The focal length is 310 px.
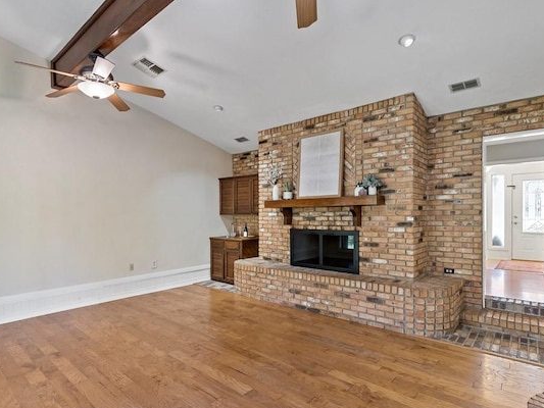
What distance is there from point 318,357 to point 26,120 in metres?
4.70

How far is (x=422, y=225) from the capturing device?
4094 millimetres

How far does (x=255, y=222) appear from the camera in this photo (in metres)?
6.50

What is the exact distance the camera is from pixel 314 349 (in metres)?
3.05

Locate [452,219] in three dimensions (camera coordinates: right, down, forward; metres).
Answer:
(2.33, 0.20, 4.06)

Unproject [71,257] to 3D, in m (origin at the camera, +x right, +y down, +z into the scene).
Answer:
(-2.96, 0.79, 4.51)

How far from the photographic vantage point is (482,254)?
12.8ft

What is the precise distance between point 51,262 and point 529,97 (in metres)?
6.44

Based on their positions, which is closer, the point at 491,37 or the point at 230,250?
the point at 491,37

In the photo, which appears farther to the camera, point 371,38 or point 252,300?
point 252,300

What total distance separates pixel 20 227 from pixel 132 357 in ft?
8.54

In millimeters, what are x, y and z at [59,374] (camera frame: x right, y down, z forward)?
(-1794, 1443, 2587)

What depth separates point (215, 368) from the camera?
2666mm

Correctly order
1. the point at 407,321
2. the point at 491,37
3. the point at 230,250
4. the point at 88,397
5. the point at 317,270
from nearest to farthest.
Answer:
the point at 88,397 → the point at 491,37 → the point at 407,321 → the point at 317,270 → the point at 230,250

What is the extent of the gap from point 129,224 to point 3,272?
172cm

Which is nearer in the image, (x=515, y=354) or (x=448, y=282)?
(x=515, y=354)

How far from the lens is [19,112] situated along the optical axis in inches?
159

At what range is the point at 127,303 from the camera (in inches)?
184

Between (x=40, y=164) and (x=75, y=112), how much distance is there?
929 millimetres

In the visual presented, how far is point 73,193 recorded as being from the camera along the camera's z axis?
4549mm

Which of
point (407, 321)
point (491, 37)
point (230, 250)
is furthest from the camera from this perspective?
point (230, 250)

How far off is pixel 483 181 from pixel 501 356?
2.01 m

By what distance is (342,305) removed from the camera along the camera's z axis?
394cm
